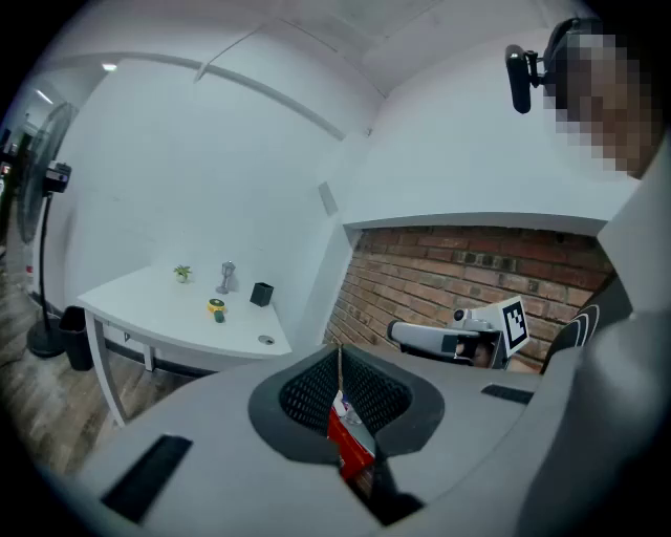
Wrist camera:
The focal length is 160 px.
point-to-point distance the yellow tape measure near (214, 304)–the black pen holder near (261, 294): 299 millimeters
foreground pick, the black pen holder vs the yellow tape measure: the yellow tape measure
